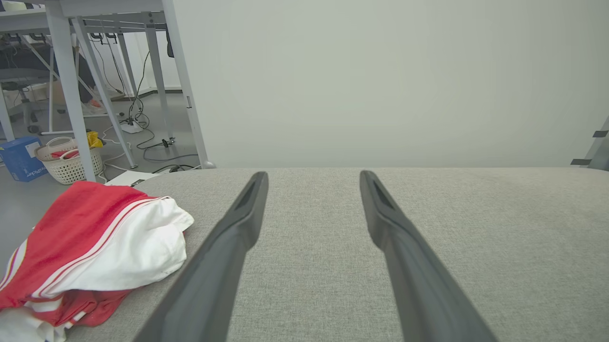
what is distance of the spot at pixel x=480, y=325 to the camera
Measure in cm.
4.9 cm
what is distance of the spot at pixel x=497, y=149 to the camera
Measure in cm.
66.4 cm
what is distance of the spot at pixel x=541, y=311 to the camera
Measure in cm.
21.0 cm
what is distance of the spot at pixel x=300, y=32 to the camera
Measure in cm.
56.2 cm
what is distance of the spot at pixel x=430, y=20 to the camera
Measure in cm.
52.7 cm
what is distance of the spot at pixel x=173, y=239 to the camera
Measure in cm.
26.3 cm
